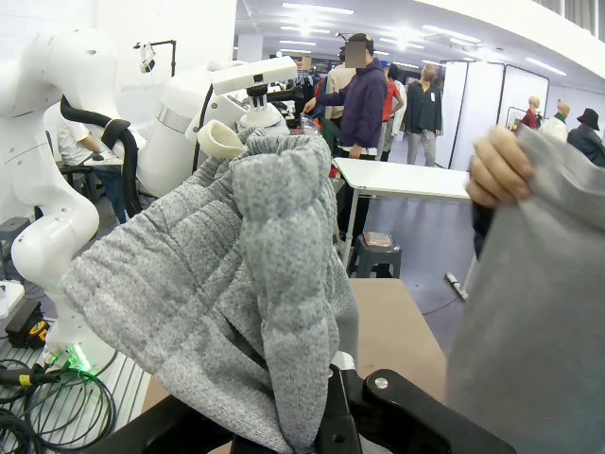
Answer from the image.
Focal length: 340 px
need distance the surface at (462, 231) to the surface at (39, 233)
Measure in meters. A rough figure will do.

Roughly 3.56m in a straight line.

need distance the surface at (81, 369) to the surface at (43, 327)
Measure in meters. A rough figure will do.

Roughly 0.22m in a straight line.

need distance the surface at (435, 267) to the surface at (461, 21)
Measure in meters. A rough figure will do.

Roughly 3.17m in a straight line.

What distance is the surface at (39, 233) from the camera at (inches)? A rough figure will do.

I'd estimate 21in.

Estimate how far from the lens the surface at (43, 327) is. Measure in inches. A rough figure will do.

Roughly 29in from the viewpoint.

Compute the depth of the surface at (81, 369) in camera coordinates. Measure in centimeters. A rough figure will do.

Around 64cm.

